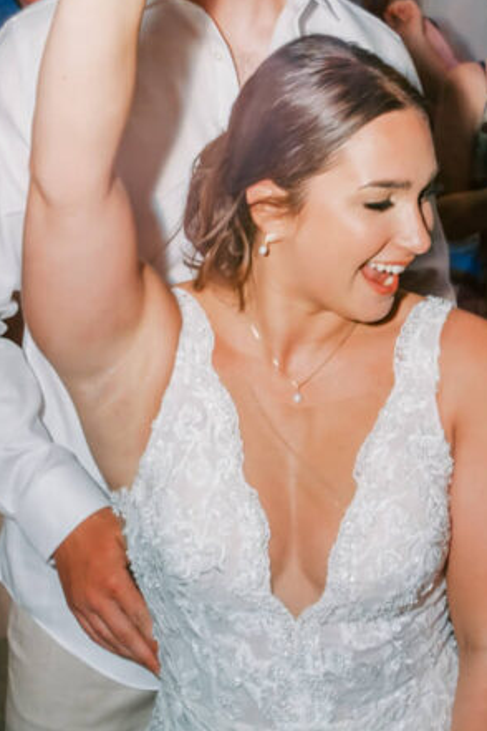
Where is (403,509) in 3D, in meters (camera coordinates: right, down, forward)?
(0.11, 0.10, 0.97)

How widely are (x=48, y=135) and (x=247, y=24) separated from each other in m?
0.46

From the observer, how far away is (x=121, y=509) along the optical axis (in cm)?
102

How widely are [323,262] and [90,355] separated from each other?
0.18 meters

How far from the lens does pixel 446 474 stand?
979 mm

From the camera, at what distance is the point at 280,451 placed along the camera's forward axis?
1.00 meters

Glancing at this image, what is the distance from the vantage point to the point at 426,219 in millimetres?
1032

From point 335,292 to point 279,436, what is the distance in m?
0.12

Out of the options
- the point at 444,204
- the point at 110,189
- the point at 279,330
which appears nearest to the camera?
the point at 110,189

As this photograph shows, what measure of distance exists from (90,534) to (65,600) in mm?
115

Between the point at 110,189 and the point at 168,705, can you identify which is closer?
the point at 110,189

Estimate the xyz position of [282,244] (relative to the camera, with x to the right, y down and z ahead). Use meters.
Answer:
(0.03, -0.09, 1.00)

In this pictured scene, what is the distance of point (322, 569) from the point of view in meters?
0.99

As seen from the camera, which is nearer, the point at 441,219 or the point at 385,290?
the point at 385,290

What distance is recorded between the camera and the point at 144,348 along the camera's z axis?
0.98 metres

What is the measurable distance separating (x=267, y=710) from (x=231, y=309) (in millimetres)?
296

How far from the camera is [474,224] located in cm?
176

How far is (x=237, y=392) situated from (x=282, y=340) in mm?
55

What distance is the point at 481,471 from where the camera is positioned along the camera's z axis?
977 millimetres

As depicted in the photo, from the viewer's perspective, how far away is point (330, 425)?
3.31 feet

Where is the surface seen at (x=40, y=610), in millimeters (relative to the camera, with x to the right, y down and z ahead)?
(-179, 215, 1206)

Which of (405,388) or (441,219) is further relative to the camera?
(441,219)

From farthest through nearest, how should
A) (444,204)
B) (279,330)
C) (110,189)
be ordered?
(444,204), (279,330), (110,189)
